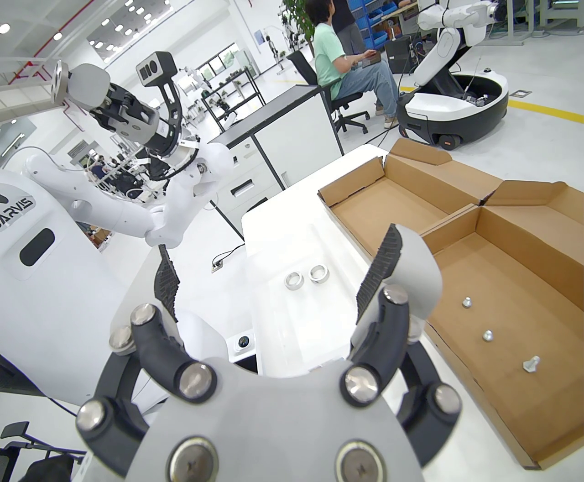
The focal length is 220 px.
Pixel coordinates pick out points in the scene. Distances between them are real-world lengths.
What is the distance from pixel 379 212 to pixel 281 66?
564.9cm

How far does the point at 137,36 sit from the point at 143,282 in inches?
269.96

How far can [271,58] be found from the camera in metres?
4.92

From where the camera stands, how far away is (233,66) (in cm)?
501.2

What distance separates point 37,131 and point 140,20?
332.0 centimetres

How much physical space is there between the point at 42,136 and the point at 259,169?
21.413ft

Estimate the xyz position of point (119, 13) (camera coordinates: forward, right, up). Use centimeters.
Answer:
(418.2, -332.9, 458.8)

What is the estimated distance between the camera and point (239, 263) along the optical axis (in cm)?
179.9

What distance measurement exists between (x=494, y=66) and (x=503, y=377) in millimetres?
3276

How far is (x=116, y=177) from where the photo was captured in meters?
4.08

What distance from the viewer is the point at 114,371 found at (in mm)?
68

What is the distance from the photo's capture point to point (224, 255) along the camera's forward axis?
6.579 feet

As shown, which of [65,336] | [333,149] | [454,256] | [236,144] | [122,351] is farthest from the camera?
[333,149]

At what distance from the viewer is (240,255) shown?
1.86 meters

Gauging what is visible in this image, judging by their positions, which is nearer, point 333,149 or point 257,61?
point 333,149

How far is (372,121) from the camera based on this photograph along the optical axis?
94.94 inches

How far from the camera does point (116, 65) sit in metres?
4.66

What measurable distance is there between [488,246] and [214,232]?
7.642 feet

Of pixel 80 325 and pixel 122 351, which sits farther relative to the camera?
pixel 80 325

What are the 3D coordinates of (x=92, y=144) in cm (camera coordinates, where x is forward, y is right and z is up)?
(511.8, -447.9, 212.0)

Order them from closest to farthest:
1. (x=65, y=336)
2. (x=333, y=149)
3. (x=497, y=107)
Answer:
1. (x=65, y=336)
2. (x=333, y=149)
3. (x=497, y=107)

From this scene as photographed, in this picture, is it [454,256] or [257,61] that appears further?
[257,61]

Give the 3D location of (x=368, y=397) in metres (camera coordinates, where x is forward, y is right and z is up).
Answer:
(0.052, 0.022, -0.041)
